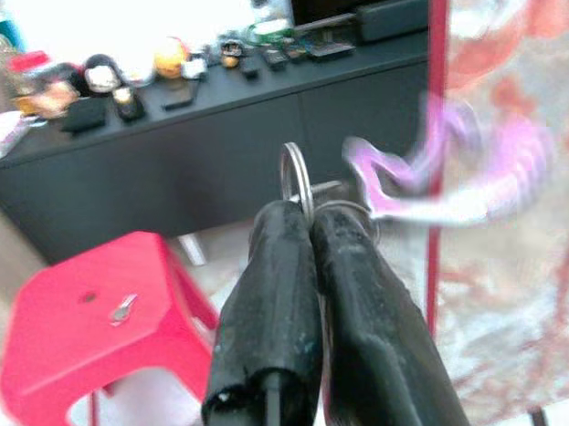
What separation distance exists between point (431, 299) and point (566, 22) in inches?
9.88

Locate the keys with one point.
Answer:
[374,203]

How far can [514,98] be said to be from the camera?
0.883 feet

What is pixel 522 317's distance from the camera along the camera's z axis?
40.9 centimetres

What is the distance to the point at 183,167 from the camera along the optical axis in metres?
0.924

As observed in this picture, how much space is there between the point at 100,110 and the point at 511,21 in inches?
36.10

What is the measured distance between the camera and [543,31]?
9.74 inches

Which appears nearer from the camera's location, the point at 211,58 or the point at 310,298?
the point at 310,298

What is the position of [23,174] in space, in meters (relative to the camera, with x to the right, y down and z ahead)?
(-0.630, -0.092, 0.883)

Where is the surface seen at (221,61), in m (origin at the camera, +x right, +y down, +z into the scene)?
(-0.181, -0.431, 1.046)

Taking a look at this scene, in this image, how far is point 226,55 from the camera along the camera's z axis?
3.325 ft

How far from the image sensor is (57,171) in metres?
0.890

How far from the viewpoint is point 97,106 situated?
0.936 meters

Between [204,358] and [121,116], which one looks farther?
[121,116]

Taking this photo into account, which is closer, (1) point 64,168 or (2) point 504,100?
(2) point 504,100

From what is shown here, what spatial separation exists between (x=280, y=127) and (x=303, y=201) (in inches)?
32.59

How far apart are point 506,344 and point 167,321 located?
18.29 inches

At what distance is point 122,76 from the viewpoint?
0.966 metres
